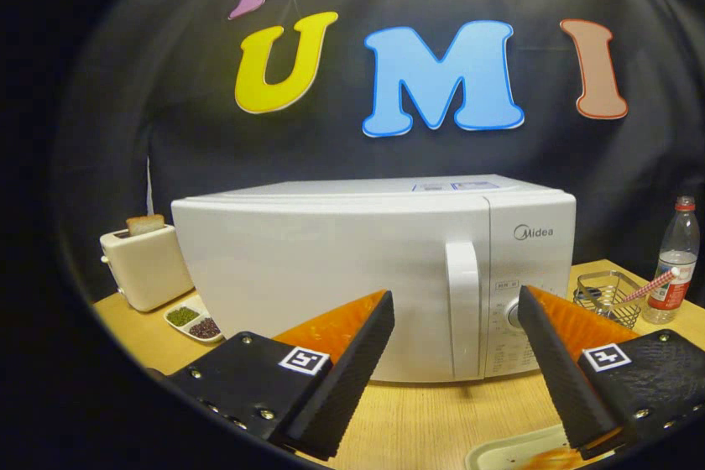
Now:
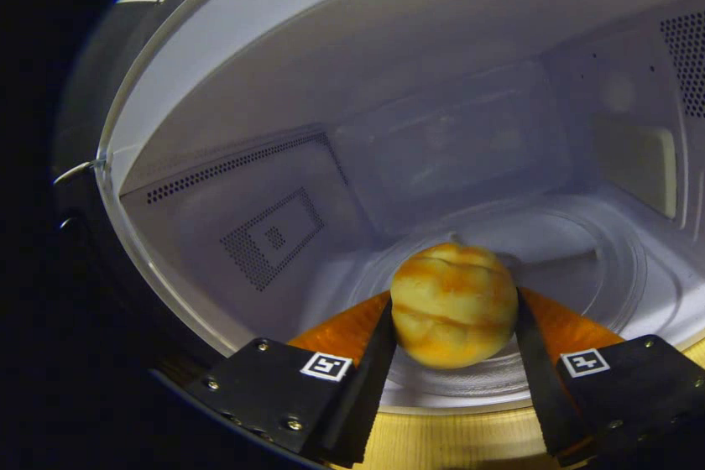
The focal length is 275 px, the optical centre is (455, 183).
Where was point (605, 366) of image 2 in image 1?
on the gripper
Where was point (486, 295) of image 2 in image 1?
moved
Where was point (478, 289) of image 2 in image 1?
moved
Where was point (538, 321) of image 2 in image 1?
on the gripper
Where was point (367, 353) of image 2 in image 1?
on the gripper
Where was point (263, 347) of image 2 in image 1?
on the gripper
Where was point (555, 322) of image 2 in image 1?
on the gripper
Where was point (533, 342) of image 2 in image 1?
on the gripper
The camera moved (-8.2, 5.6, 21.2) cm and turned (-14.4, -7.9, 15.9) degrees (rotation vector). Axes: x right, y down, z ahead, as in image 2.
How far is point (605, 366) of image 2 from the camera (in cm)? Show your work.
In image 1: it moves with the camera, so can't triangulate
Estimated depth ≈ 5.7 cm
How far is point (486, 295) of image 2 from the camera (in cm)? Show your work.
In image 1: it moved, so can't triangulate
Estimated depth ≈ 11.1 cm
